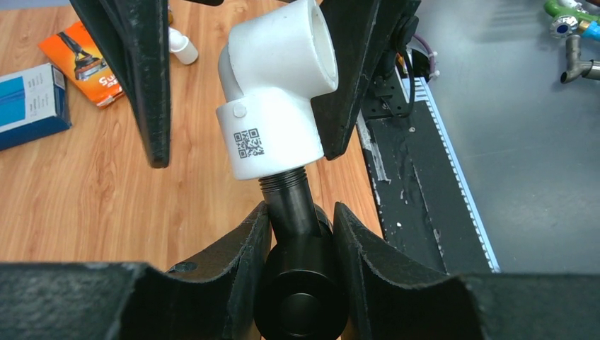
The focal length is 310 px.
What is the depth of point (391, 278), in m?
0.07
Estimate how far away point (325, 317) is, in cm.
9.3
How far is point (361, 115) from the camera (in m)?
0.47
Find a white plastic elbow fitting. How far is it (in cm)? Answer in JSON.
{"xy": [278, 66], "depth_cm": 10.1}
